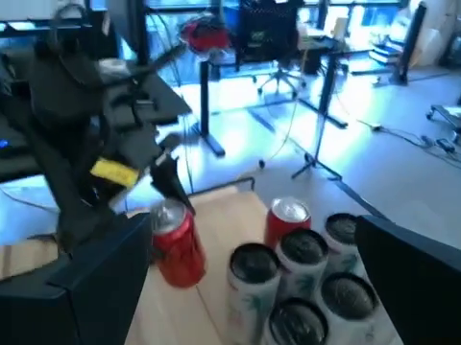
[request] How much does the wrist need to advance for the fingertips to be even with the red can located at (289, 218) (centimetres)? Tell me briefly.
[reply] Roughly 28.4 cm ahead of the tips.
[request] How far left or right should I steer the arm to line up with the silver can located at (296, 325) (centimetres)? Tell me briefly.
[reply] Approximately 4.5 cm to the right.
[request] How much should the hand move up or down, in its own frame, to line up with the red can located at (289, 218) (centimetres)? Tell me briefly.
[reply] The gripper should go 15.5 cm down.
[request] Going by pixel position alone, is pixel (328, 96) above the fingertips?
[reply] Yes.
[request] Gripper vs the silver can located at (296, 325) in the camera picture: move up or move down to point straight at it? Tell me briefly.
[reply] Down, in its own frame.
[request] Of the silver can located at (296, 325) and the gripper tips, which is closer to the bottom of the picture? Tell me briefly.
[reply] The silver can located at (296, 325) is nearer the bottom of the picture than the gripper tips.
